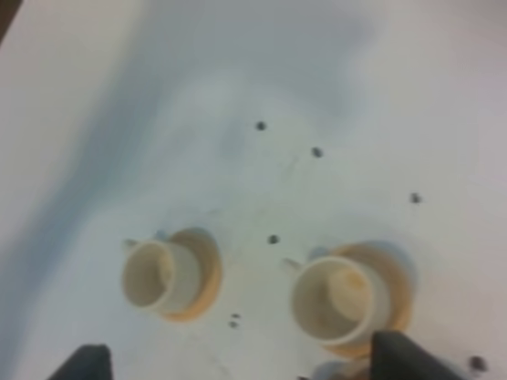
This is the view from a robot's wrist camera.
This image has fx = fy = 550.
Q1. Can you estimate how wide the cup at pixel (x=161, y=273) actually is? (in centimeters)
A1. I'd estimate 6.2 centimeters.

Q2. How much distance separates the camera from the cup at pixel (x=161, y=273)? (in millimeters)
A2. Looks like 455 millimeters.

